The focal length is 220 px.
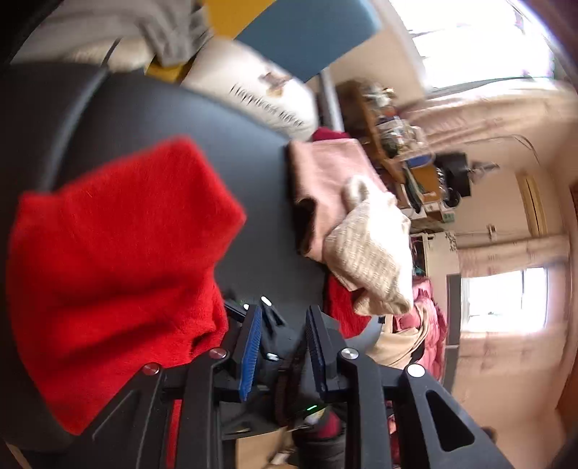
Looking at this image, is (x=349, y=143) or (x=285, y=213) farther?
(x=349, y=143)

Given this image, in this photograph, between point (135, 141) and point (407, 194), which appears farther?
point (407, 194)

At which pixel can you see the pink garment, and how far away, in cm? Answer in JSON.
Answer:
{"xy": [325, 180], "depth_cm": 46.3}

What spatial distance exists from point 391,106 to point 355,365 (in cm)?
146.8

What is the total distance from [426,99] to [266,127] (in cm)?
144.7

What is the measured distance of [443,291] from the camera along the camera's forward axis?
2.241 metres

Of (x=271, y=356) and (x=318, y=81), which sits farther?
(x=318, y=81)

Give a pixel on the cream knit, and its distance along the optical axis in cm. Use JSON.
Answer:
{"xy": [372, 249], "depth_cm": 45.0}

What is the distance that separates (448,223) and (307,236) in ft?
9.297

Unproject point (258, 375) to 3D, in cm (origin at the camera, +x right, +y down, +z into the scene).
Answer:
(-3.0, 14.9, 23.5)

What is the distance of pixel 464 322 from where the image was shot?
6.875ft

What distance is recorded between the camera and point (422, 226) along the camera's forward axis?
2.489 metres

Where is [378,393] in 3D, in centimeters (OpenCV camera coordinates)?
(3.0, 4.5, 5.5)

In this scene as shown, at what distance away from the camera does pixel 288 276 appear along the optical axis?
404 millimetres

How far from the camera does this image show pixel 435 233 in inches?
92.58

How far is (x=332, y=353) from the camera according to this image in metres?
0.080

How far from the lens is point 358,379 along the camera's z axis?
63 millimetres

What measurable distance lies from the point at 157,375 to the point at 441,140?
176.7 cm

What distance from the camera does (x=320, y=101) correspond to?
2.394ft
